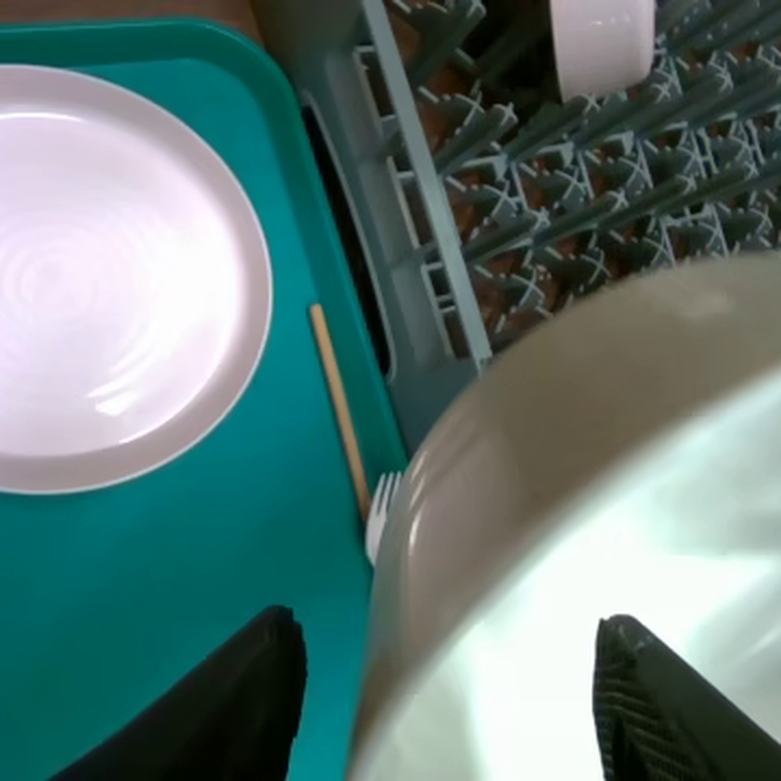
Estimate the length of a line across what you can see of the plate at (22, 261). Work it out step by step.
Physical size ≈ 18.4 cm
Opposite edges: (22, 66), (22, 491)
Apparent size = 491 − 66 = 425 px
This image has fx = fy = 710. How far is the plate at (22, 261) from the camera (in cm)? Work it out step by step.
Depth = focal length × physical size / apparent size = 710 × 18.4 / 425 = 30.7 cm
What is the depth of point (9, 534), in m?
0.30
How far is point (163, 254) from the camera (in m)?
0.34
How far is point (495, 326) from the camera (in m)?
0.41
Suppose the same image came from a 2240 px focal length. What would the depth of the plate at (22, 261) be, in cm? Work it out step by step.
Depth = focal length × physical size / apparent size = 2240 × 18.4 / 425 = 97.0 cm
